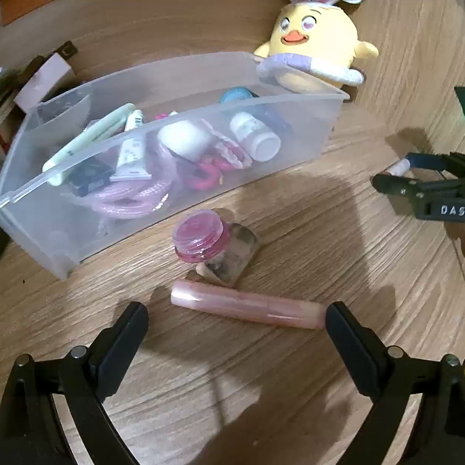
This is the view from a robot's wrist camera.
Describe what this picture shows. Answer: Black gripper fingers are positioned around a pink tube on a wood-grain surface, with a small jar, a clear plastic bin of assorted items and a yellow plush toy nearby.
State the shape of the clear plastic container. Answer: Rectangular, with an open top
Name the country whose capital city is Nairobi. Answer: Kenya
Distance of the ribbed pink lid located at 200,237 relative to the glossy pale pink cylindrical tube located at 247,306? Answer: 4.7 cm
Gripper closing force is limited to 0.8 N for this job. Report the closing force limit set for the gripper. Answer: 0.8 N
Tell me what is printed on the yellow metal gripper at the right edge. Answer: The gripper at the right edge is black, not yellow, and the lettering on it appears to read "DAGAS".
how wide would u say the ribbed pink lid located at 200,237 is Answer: 3.3 cm
